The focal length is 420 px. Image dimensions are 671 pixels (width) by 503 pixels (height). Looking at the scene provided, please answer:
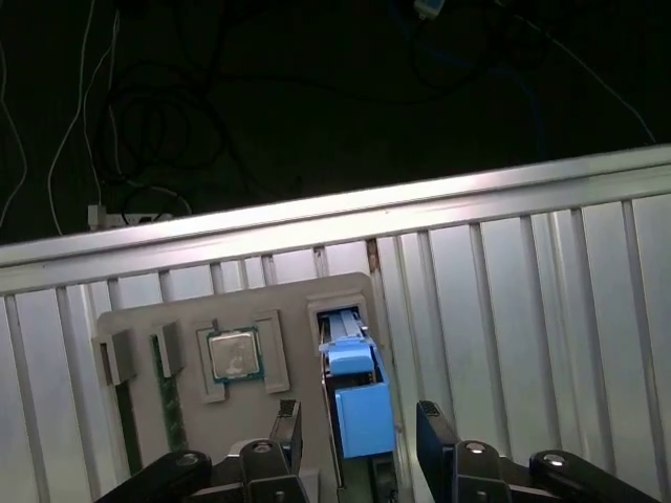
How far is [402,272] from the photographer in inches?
12.49

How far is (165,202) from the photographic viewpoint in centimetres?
115.2

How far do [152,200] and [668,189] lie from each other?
114.1cm

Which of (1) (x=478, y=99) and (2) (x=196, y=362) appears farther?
(1) (x=478, y=99)

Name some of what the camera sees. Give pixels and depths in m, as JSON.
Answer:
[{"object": "processor chip", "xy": [233, 355], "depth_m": 0.295}, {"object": "disk", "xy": [351, 362], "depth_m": 0.155}, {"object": "ribbed aluminium table", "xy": [524, 315], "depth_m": 0.317}, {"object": "memory stick", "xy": [169, 420], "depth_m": 0.286}, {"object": "grey holder plate", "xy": [274, 304], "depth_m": 0.307}]

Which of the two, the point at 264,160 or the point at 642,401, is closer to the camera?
the point at 642,401

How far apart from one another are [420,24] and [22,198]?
121.7cm

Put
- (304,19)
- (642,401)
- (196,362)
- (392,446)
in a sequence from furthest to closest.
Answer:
(304,19)
(642,401)
(196,362)
(392,446)

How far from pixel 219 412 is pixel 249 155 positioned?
36.68 inches

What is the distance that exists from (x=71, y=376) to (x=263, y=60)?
102.6cm

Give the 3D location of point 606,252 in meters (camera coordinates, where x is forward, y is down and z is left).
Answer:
(0.316, -0.004, -0.209)

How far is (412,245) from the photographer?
0.315 m

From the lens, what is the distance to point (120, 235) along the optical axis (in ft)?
1.020

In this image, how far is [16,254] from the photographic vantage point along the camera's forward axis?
0.310m

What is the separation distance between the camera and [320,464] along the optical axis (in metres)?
0.312

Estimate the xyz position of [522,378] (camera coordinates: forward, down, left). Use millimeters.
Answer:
(318, 94, -145)

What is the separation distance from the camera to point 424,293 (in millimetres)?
316

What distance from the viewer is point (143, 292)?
1.027 ft
